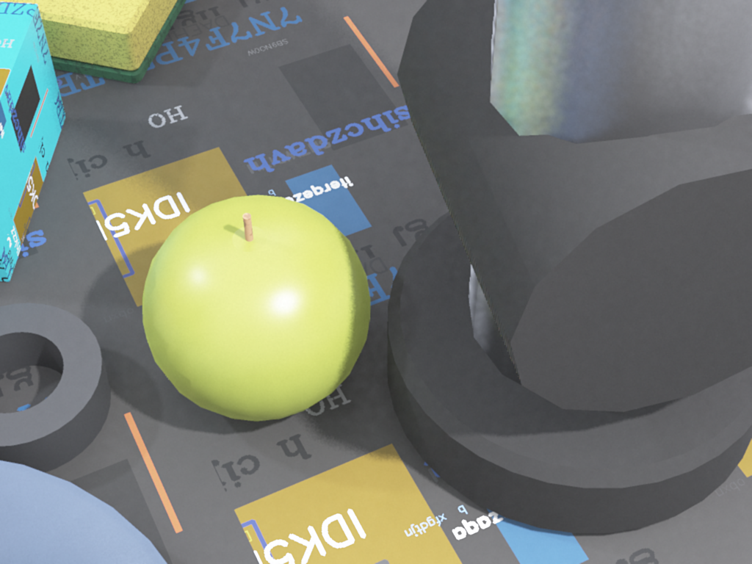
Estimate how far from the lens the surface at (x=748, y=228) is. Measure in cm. 31.9 cm from the camera.
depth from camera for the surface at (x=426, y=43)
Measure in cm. Its depth is about 36.8 cm.
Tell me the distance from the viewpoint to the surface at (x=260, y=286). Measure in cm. Its depth is about 38.9 cm.
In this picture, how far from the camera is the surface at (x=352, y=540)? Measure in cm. 40.8 cm from the camera.
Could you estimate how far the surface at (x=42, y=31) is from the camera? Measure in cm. It's 49.0 cm away.
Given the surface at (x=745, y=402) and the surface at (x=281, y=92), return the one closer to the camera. The surface at (x=745, y=402), it seems.
